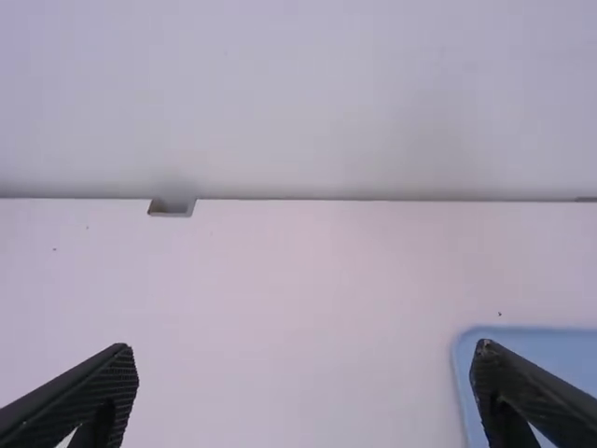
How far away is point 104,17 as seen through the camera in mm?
352

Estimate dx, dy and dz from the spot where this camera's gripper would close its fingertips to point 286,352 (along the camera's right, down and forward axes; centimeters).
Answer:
(-1.4, 9.6, 29.2)

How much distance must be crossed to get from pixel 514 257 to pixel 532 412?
1.409ft

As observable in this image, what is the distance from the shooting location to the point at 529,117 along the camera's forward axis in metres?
0.41

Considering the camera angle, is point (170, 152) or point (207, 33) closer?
point (207, 33)

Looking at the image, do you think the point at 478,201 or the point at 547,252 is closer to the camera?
the point at 547,252

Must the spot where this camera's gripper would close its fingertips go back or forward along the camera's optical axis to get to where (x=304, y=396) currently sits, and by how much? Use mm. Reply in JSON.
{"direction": "forward", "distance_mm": 265}

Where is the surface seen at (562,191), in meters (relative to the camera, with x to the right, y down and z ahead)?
(0.360, -0.050, 0.497)

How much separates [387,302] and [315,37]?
0.950 feet

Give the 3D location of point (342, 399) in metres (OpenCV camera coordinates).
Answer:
(0.042, 0.167, 0.357)

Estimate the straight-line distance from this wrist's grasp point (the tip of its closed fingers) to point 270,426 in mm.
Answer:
295

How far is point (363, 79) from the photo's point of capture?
389mm

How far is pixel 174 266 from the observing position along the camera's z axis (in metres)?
0.46

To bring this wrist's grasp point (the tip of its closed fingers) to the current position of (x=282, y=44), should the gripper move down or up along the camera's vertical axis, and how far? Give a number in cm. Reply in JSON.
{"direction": "up", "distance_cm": 21.8}

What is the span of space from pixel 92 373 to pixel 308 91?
0.38 meters

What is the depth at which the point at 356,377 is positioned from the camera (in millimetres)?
368

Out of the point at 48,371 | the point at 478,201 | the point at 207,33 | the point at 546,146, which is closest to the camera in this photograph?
the point at 207,33

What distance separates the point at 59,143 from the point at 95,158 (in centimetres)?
4.6

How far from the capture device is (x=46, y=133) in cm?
47.1

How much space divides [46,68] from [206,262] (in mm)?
280

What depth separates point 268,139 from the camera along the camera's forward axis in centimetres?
46.0

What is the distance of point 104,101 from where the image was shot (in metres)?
0.43

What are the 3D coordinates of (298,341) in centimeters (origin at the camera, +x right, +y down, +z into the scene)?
(-0.1, 12.1, 39.3)

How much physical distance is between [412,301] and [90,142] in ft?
1.49

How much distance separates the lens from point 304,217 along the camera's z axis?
49.4 centimetres

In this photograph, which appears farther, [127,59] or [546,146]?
[546,146]

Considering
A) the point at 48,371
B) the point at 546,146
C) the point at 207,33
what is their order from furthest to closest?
the point at 546,146 > the point at 48,371 > the point at 207,33
